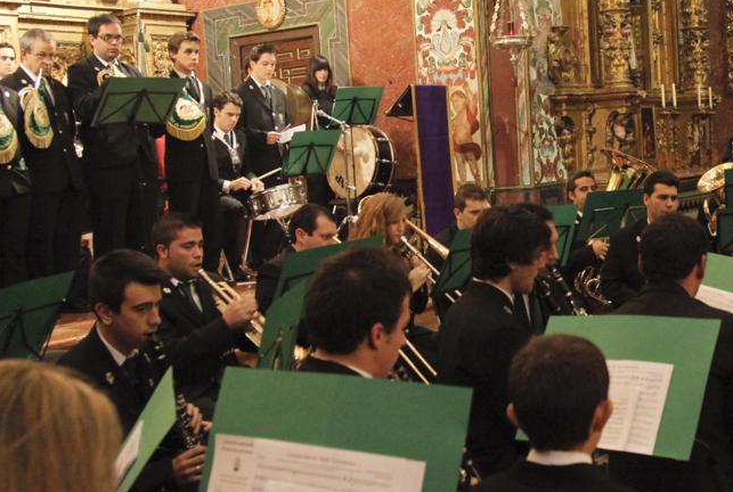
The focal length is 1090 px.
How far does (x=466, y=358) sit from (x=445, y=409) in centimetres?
138

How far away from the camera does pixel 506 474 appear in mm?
2170

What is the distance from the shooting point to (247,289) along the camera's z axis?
29.3 ft

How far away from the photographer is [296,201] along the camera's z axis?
9305mm

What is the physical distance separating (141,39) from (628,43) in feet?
18.4

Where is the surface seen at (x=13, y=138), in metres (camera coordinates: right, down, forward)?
(-2.19, -0.68, 7.00)

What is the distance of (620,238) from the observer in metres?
5.80

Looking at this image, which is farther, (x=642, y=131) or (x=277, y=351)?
(x=642, y=131)

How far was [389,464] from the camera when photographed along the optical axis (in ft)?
6.54

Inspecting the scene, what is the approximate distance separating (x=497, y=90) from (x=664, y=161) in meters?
3.11

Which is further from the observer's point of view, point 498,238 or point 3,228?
point 3,228

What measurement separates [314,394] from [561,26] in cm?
878

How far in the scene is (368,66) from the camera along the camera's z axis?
11.4m

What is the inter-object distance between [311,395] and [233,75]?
1113 cm

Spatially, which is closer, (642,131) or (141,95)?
(141,95)

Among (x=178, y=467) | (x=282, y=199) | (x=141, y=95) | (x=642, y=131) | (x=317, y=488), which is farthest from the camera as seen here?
(x=642, y=131)

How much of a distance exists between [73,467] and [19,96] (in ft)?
20.5

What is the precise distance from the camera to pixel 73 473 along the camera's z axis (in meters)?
1.45

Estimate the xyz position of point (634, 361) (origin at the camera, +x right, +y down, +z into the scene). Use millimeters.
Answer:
(701, 303, 2806)

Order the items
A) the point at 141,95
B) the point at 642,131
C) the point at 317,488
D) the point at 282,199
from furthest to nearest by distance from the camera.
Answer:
the point at 642,131
the point at 282,199
the point at 141,95
the point at 317,488

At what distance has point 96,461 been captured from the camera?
1479 mm

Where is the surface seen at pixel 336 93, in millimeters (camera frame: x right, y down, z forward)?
(-270, -1411, 10093)

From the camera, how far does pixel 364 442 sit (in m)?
2.03
